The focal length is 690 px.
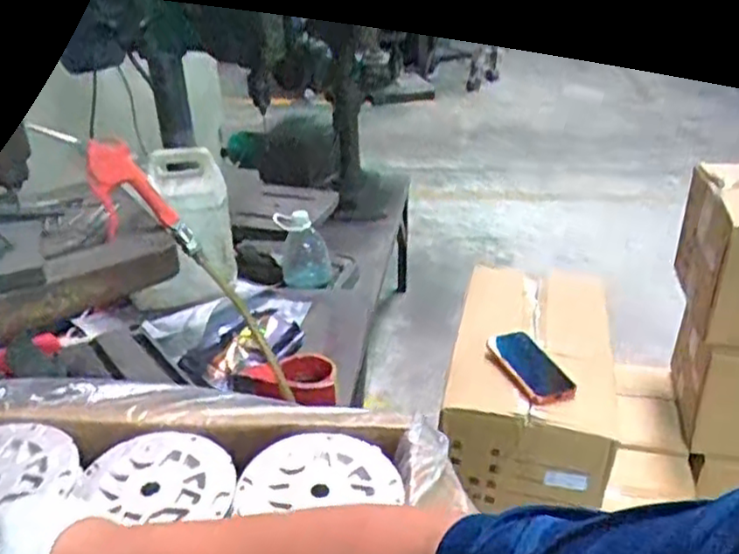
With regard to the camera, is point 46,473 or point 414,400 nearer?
point 46,473

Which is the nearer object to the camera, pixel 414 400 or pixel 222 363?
pixel 222 363

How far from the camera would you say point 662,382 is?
1337 mm

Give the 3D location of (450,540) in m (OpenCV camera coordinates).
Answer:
(0.041, 0.133, 0.350)

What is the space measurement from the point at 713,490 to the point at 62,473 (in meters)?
1.054

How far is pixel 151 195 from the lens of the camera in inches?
30.73

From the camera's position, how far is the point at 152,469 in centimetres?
60.9

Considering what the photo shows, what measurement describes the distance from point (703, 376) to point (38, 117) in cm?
150.8

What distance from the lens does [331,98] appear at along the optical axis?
6.677ft

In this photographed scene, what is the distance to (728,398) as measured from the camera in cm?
109.6

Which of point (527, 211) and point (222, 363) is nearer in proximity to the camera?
point (222, 363)

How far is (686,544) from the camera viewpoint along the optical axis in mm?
245

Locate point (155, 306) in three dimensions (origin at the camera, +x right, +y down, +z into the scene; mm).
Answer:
(-368, 50, 1189)

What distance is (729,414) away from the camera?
3.652ft

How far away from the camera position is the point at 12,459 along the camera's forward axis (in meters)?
0.615

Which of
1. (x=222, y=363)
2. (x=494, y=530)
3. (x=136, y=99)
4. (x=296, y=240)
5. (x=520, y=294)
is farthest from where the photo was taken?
(x=136, y=99)

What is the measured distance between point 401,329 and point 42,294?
4.795ft

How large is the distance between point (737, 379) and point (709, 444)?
0.146 m

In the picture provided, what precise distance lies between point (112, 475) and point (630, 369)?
106.7cm

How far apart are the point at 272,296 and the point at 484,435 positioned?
1.512 ft

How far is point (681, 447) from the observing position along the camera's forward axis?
3.906 feet

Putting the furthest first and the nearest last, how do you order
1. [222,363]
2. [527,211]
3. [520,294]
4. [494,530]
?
[527,211], [520,294], [222,363], [494,530]

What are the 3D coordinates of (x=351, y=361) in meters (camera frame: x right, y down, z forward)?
(-0.039, 0.180, 1.479)
